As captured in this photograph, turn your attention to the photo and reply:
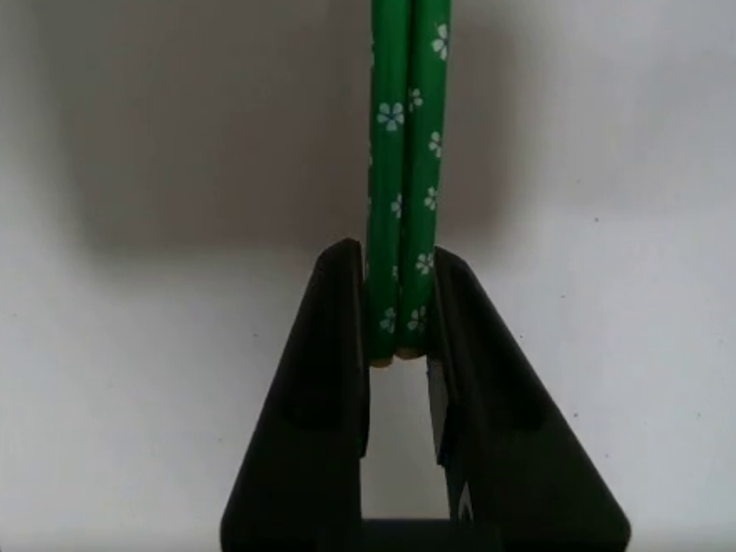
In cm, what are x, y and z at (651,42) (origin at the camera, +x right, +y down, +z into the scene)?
(6.4, -5.3, 12.4)

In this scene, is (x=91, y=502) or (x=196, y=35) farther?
(x=91, y=502)

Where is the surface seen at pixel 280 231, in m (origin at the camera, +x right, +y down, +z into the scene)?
(-0.022, -0.011, 0.136)

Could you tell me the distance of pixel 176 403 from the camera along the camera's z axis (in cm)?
15.0

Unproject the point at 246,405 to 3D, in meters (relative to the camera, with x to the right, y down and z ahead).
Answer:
(-0.034, 0.036, 0.152)

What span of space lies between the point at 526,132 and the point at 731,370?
3.83 inches

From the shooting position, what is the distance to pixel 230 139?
126 millimetres

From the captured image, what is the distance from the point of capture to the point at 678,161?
13.5 cm

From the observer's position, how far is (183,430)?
0.505ft

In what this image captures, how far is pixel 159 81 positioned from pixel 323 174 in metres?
0.04

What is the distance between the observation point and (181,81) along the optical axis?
4.69 inches

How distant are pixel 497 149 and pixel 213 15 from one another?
0.07m

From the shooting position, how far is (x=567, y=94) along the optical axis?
5.01 inches

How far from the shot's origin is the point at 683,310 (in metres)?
0.15

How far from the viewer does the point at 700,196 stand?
0.14m

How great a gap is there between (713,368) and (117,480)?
0.585 feet

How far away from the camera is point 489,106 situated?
5.00 inches

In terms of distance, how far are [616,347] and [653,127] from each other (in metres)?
0.06

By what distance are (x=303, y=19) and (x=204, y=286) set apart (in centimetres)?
6.8
